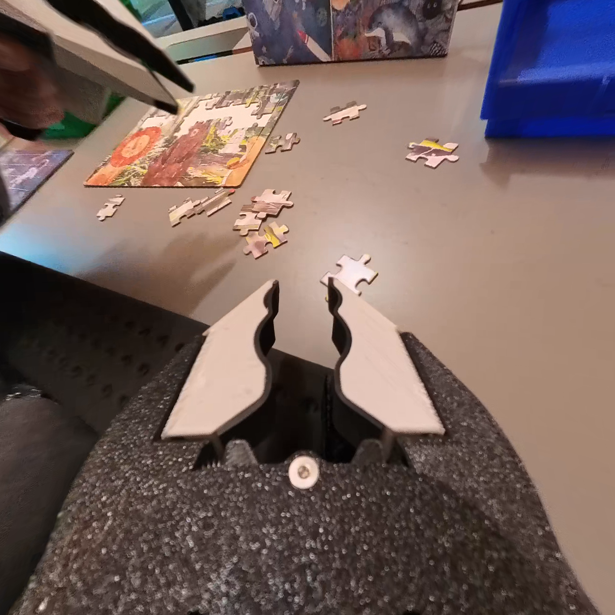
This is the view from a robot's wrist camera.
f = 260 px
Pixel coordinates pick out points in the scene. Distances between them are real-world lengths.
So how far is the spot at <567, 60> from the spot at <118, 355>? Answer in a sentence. That's roughly 478 millimetres.
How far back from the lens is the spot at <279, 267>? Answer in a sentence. Its depth is about 227 millimetres.
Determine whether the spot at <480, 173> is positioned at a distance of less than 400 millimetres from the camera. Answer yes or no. Yes
